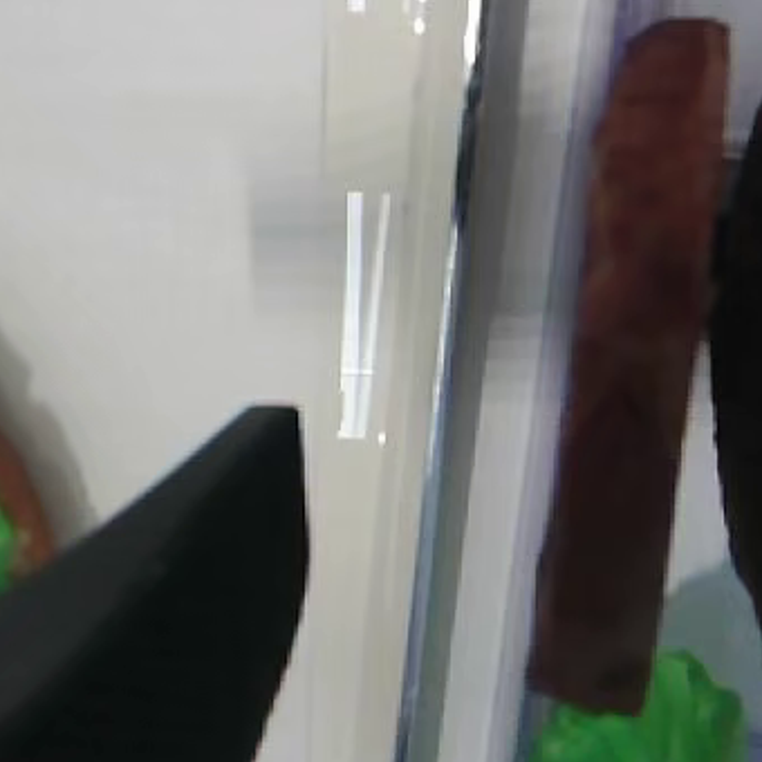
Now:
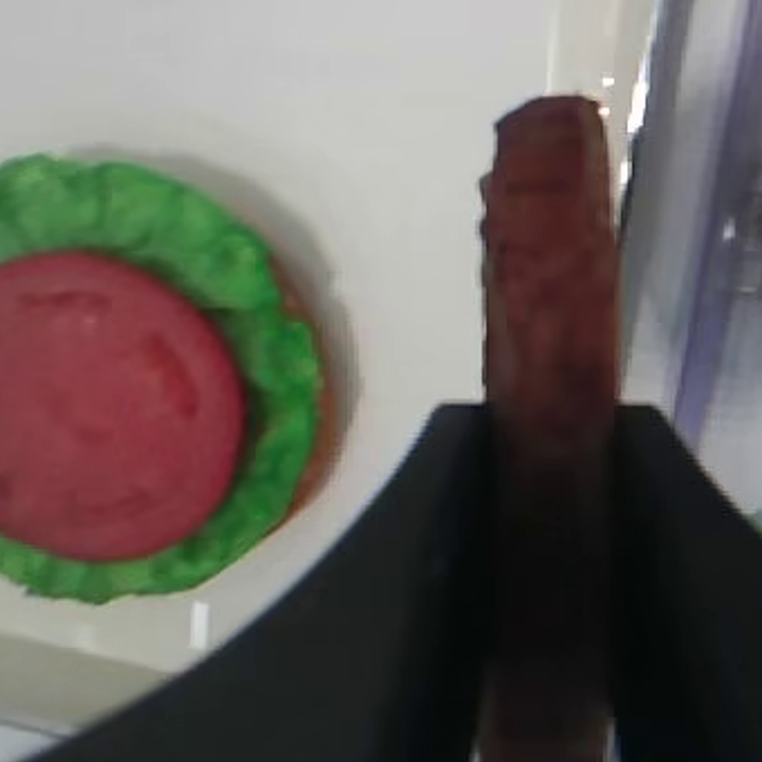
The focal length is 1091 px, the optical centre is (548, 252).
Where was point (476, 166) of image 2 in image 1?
[225, 202]
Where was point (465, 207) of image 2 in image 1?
[216, 261]
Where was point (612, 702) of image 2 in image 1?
on the gripper
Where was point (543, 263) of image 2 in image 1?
moved
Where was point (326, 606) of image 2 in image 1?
on the gripper
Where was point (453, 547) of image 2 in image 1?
on the gripper
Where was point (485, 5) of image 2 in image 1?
out of view
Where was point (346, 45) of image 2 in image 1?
out of view
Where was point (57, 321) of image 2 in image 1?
out of view
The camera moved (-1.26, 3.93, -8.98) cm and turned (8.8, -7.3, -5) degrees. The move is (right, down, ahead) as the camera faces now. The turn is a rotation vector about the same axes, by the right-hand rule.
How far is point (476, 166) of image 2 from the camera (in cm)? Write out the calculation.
Match in image 1: (225, 202)
Lens distortion: small
Without the rotation = (225, 202) rotated by (-8.8, 7.3, 5) degrees = (369, 348)
Shift in y = 348 − 166 = 182 px
Pixels from centre = 348 − 252 = 96 px
Depth = (focal length × move down − pixels from centre × move ahead) / shift = (1091 × 3.93 − 96 × (-8.98)) / 182 = (4287.63 − (-862.08)) / 182 = 5149.71 / 182 = 28.3 cm
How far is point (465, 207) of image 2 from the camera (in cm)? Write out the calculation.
Match in image 1: (216, 261)
Lens distortion: small
Without the rotation = (216, 261) rotated by (-8.8, 7.3, 5) degrees = (353, 405)
Shift in y = 405 − 207 = 198 px
Pixels from centre = 405 − 252 = 153 px
Depth = (focal length × move down − pixels from centre × move ahead) / shift = (1091 × 3.93 − 153 × (-8.98)) / 198 = (4287.63 − (-1373.94)) / 198 = 5661.57 / 198 = 28.6 cm
